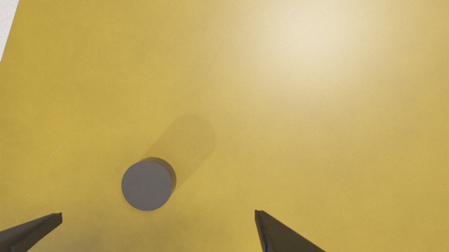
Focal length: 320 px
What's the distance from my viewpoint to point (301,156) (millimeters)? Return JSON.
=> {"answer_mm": 304}
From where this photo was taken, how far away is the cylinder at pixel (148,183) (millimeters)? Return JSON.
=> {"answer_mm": 286}
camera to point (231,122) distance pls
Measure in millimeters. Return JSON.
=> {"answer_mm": 304}
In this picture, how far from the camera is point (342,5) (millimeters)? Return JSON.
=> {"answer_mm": 294}
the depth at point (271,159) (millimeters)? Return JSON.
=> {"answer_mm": 305}
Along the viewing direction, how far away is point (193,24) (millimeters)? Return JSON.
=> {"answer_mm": 299}
